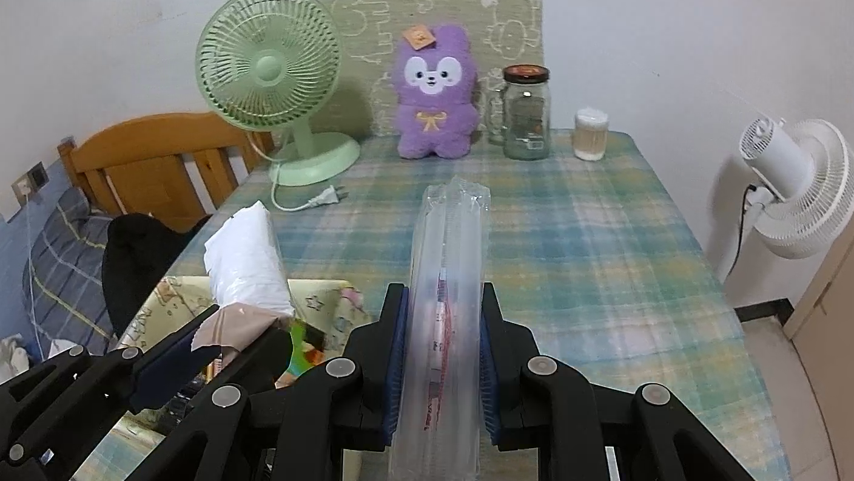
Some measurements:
> If the purple plush toy were spun around to face directly away from the green desk fan, which side of the picture would it be facing, right or left?
right
> Suppose the purple plush toy got nudged directly toward the green desk fan. Would it move to the left or right in the image?
left
> If the small white container at (591,124) were pushed to the right in the image, would it end up nearer the photo's centre?
no
